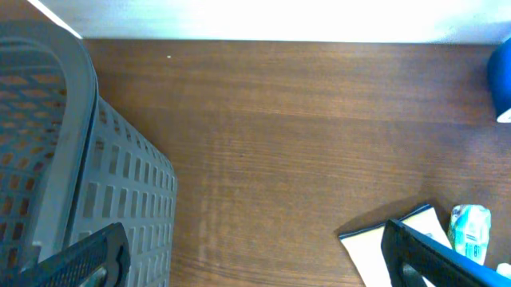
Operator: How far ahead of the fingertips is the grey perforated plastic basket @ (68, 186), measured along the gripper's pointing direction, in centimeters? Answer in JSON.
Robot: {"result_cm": 5.9}
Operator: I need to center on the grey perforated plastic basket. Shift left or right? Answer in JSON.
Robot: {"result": "left"}
